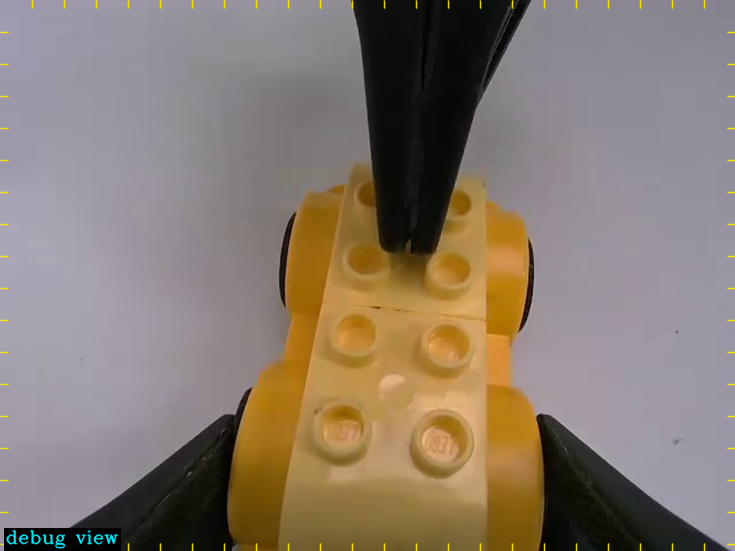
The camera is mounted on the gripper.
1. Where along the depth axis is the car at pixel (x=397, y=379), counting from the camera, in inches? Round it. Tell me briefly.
The camera is 3 inches from the car at pixel (x=397, y=379).
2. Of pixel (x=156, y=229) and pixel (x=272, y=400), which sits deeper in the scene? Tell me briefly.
It's pixel (x=156, y=229).
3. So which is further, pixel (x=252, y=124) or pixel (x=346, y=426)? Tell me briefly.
Farther: pixel (x=252, y=124)
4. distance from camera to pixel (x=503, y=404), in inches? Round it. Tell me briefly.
About 3 inches from the camera.
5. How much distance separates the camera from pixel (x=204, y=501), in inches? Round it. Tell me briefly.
I'd say 3 inches.
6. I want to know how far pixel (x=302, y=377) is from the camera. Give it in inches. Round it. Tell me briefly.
Pixel (x=302, y=377) sits about 3 inches away.
